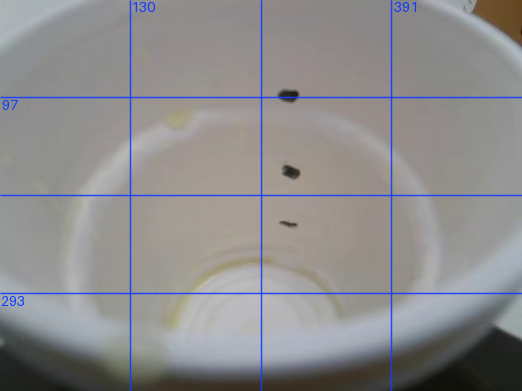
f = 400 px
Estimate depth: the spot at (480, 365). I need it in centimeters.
Approx. 6 cm
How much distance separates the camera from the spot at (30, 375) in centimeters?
Approx. 6 cm
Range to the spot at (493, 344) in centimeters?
Approx. 7 cm
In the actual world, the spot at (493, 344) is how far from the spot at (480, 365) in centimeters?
Approx. 1 cm
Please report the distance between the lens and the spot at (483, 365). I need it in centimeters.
Approx. 6 cm
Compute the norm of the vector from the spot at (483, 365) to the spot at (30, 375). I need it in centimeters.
Approx. 6 cm
